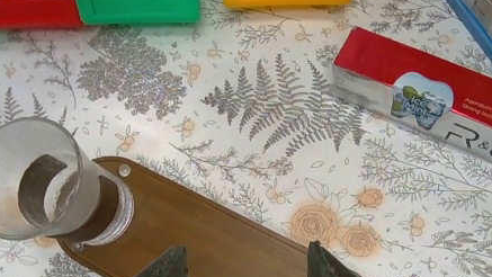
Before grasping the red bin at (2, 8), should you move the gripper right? No.
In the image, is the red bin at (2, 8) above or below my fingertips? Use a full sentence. In the image, the red bin at (2, 8) is above the fingertips.
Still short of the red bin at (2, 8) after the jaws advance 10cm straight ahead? Yes.
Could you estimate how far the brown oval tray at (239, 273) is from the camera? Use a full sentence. The brown oval tray at (239, 273) lies at roughly 36.5cm from the camera.
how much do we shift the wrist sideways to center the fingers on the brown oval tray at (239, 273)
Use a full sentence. The lateral offset of the brown oval tray at (239, 273) from the gripper fingertips is 0.8cm to the left.
